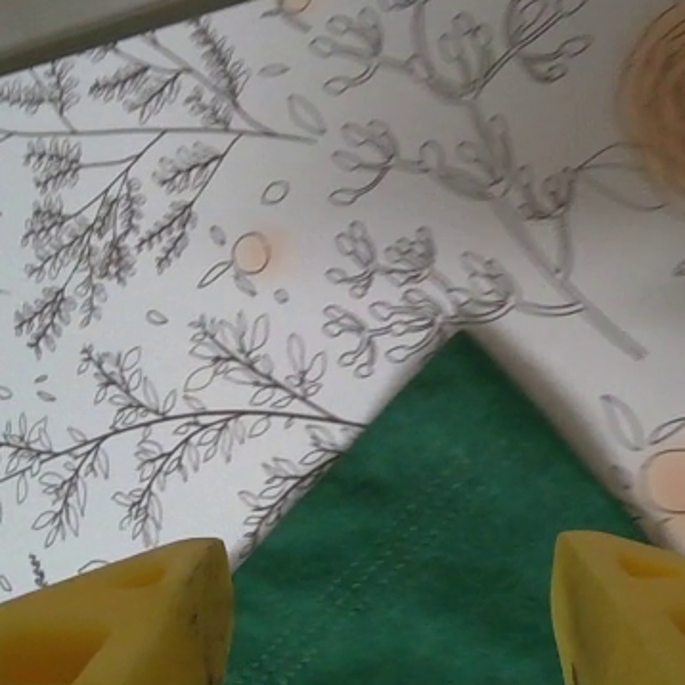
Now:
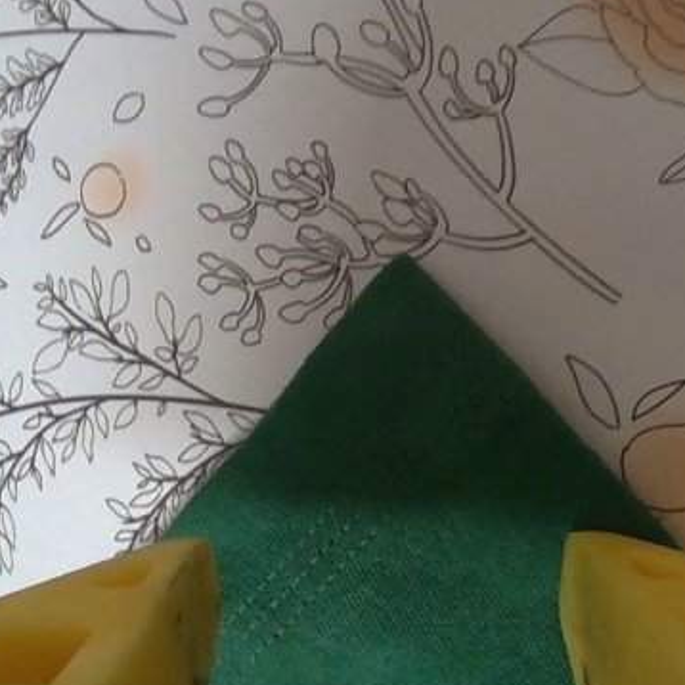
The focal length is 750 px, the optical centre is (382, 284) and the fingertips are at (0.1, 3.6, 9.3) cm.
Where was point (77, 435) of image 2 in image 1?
[218, 440]
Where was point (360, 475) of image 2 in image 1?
[424, 490]
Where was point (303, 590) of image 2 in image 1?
[378, 575]
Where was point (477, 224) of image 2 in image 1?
[541, 296]
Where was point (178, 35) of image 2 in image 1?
[317, 141]
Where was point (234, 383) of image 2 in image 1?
[349, 405]
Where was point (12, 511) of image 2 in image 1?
[160, 498]
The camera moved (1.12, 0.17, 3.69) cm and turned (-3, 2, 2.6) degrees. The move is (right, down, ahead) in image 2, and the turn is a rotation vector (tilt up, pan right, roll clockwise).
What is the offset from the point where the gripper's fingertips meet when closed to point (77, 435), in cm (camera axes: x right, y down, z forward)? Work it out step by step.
In image 1: (218, 440)
Lens distortion: small
Without the rotation = (218, 440) rotated by (3, -2, -2.6) degrees = (198, 408)
Parallax in x = 198 - 77 = 121 px
Pixels from centre = 198 - 382 = -184 px
Depth = (focal length × move right - pixels from centre × move ahead) / parallax = (750 × 1.12 - (-184) × 3.69) / 121 = (840 - (-678.96)) / 121 = 1518.96 / 121 = 12.6 cm
Right of the camera = (x - centre x) × depth / focal length = (77 - 382) × 12.6 / 750 = -5.1 cm
Down from the camera = (y - centre y) × depth / focal length = (435 - 284) × 12.6 / 750 = 2.5 cm
Offset = (right, down, depth) - fingertips = (-5.1, 2.5, 12.6) - (0.1, 3.6, 9.3) = (-5.2, -1.1, 3.3) cm
Between the fingers? no
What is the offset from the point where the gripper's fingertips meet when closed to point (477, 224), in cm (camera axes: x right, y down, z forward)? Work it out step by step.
In image 1: (541, 296)
Lens distortion: small
Without the rotation = (541, 296) rotated by (3, -2, -2.6) degrees = (513, 250)
Parallax in x = 513 - 477 = 36 px
Pixels from centre = 513 - 382 = 131 px
Depth = (focal length × move right - pixels from centre × move ahead) / parallax = (750 × 1.12 - 131 × 3.69) / 36 = (840 - 483.39) / 36 = 356.61 / 36 = 9.9 cm
Right of the camera = (x - centre x) × depth / focal length = (477 - 382) × 9.9 / 750 = 1.3 cm
Down from the camera = (y - centre y) × depth / focal length = (224 - 284) × 9.9 / 750 = -0.8 cm
Offset = (right, down, depth) - fingertips = (1.3, -0.8, 9.9) - (0.1, 3.6, 9.3) = (1.2, -4.4, 0.6) cm
Between the fingers? no
